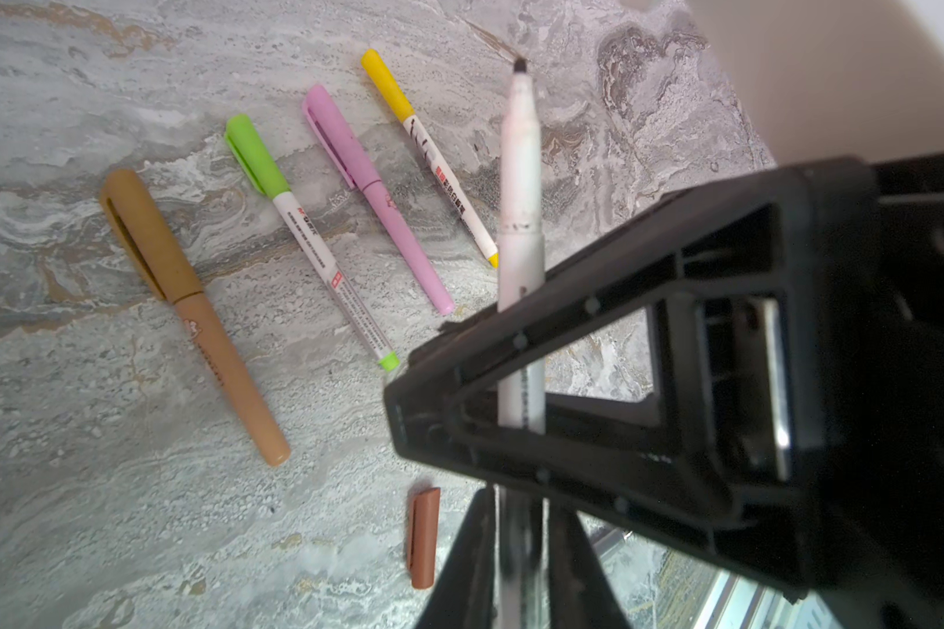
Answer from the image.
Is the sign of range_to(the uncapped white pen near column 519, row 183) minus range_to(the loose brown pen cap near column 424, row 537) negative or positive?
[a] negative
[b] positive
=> a
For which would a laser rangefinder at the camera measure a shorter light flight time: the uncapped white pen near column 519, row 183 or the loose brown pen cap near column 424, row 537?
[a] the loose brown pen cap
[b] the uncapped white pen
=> b
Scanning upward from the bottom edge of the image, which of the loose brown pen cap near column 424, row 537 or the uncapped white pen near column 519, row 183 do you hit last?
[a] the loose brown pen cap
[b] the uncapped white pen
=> b
